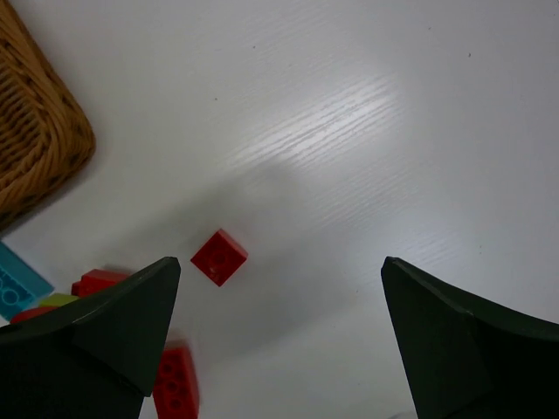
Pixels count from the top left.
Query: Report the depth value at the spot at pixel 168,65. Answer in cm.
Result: 26.6 centimeters.
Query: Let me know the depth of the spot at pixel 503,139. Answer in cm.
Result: 28.1 centimeters.
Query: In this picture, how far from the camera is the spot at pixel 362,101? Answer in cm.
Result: 27.4 centimeters.
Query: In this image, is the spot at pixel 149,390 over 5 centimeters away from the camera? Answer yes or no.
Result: Yes.
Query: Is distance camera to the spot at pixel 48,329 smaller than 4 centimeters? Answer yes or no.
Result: No.
